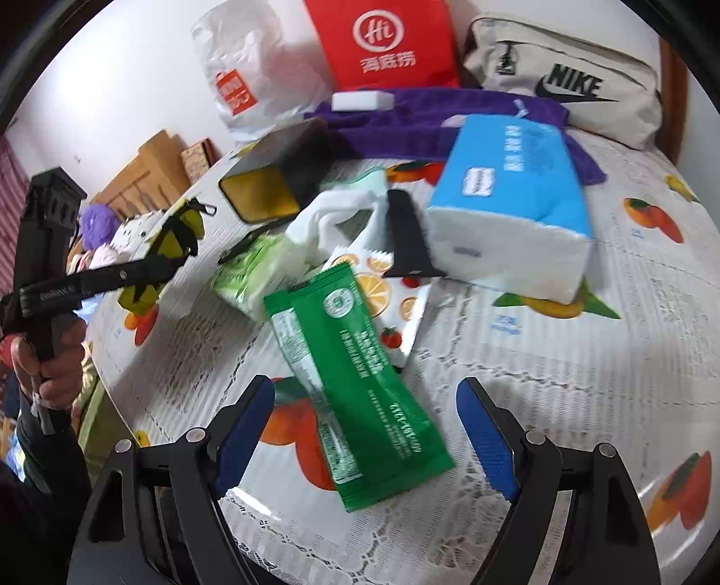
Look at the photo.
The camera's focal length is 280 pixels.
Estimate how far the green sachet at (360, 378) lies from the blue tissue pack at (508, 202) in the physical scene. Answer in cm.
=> 11.2 cm
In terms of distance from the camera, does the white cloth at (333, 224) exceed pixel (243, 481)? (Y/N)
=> Y
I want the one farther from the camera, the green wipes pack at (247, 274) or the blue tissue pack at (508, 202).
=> The green wipes pack
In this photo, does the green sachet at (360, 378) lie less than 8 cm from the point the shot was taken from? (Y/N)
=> N
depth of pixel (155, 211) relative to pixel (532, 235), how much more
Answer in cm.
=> 90.1 cm
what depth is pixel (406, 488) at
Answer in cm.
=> 10.5 cm
